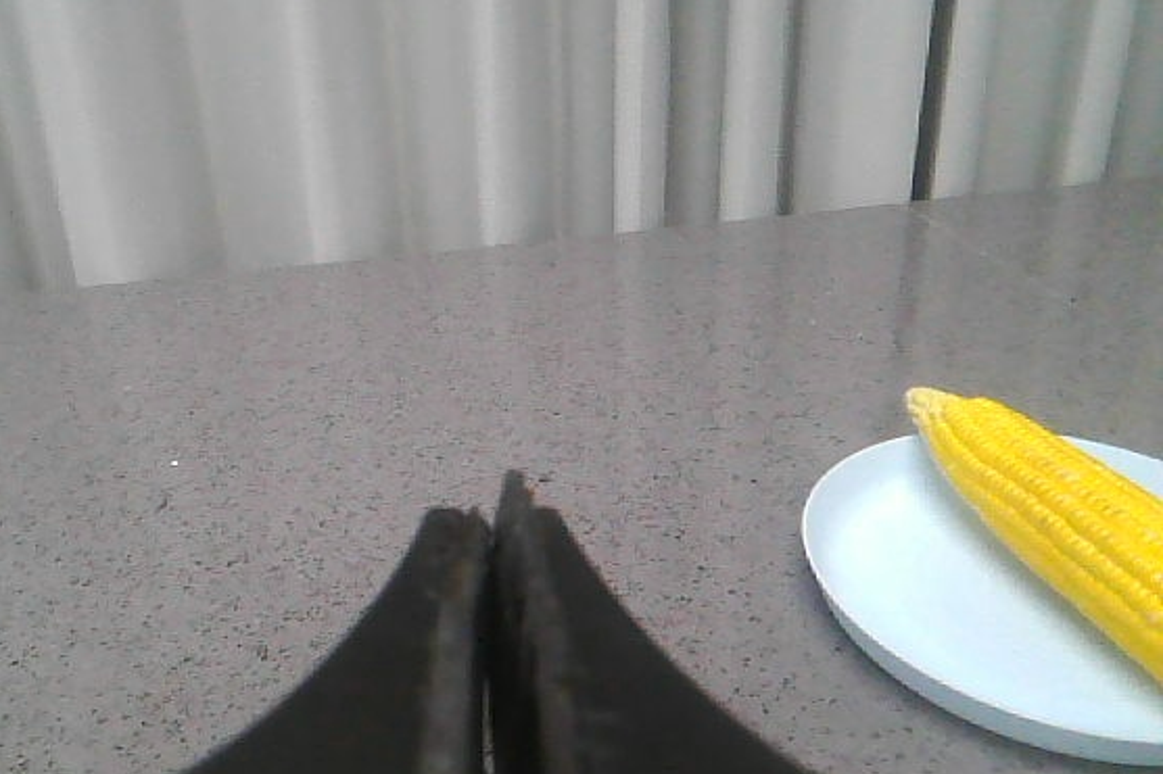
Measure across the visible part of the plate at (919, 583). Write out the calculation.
Physical size ≈ 14.9 cm
Edges: (826, 477), (1098, 759)
Size in the image = sqrt((1098 - 826)^2 + (759 - 477)^2) = 392 px
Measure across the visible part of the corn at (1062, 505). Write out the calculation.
Physical size ≈ 4.7 cm
Edges: (1019, 555), (1100, 463)
Size in the image = sqrt((1100 - 1019)^2 + (555 - 463)^2) = 123 px
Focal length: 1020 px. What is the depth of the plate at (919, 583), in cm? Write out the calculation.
Depth = focal length * physical size / size in the image = 1020 * 14.9 / 392 = 38.8 cm
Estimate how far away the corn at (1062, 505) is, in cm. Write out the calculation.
Depth = focal length * physical size / size in the image = 1020 * 4.7 / 123 = 39.0 cm
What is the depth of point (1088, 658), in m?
0.364
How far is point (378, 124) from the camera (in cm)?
77.4
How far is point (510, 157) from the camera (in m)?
0.782
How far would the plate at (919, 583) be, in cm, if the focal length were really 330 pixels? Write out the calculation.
Depth = focal length * physical size / size in the image = 330 * 14.9 / 392 = 12.5 cm
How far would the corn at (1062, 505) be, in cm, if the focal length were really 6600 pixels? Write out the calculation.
Depth = focal length * physical size / size in the image = 6600 * 4.7 / 123 = 252.2 cm
